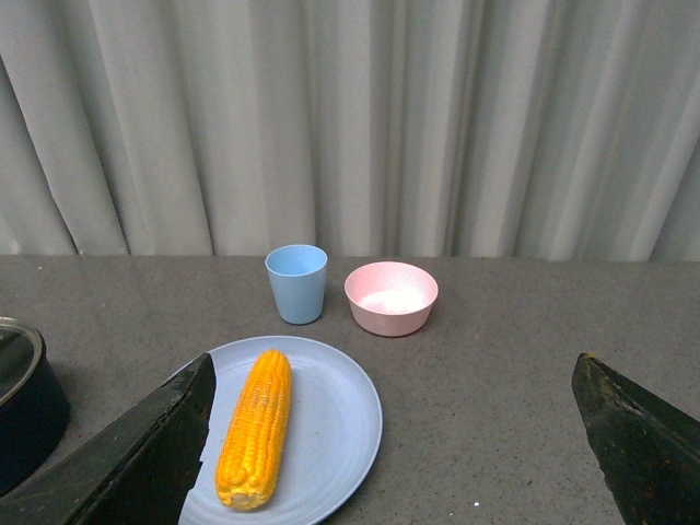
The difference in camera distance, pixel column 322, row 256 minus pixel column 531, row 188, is -142 millimetres.
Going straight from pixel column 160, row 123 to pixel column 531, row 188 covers 567 millimetres.
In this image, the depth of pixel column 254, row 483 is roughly 327 millimetres.
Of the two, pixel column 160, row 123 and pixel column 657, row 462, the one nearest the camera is pixel column 657, row 462.
